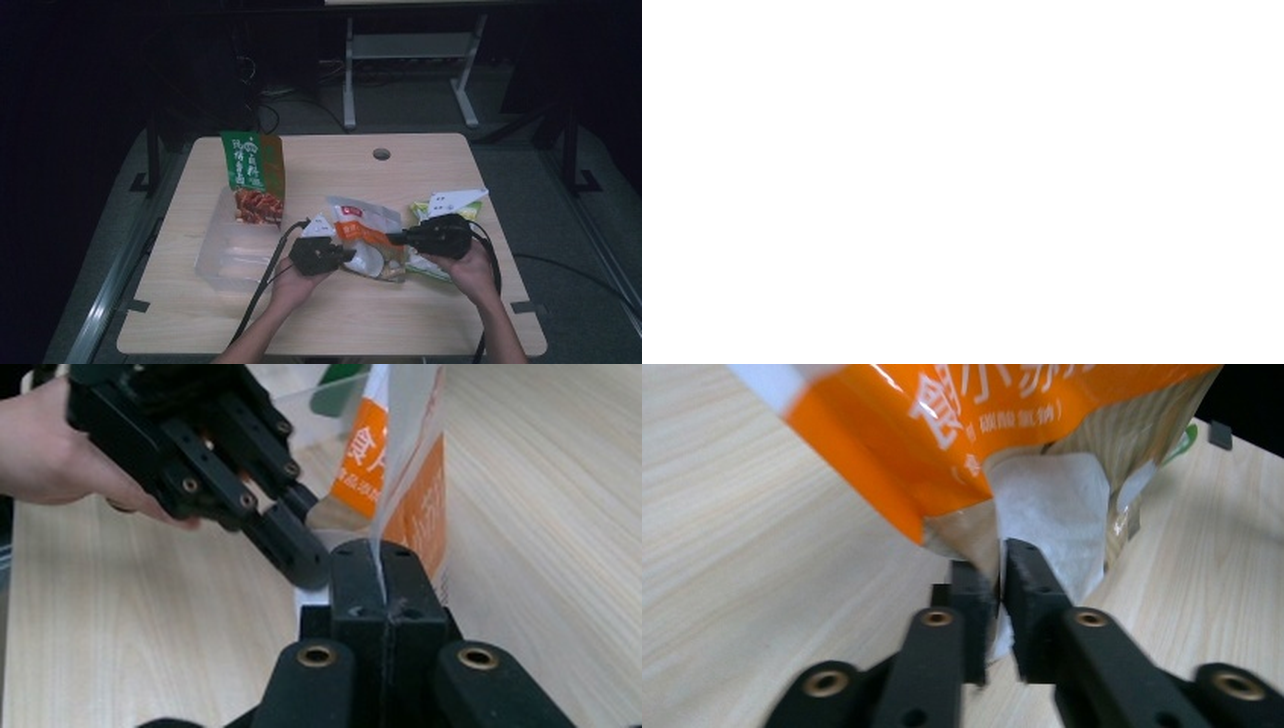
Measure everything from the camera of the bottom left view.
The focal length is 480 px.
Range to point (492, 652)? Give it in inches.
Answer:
2.8 in
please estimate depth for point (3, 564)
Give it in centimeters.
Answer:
123.0 cm
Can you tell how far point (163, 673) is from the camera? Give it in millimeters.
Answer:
252 mm
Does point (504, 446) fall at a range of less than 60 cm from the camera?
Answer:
Yes
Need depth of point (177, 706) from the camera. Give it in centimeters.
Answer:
23.9 cm
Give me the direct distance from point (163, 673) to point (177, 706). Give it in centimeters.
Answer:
2.2 cm
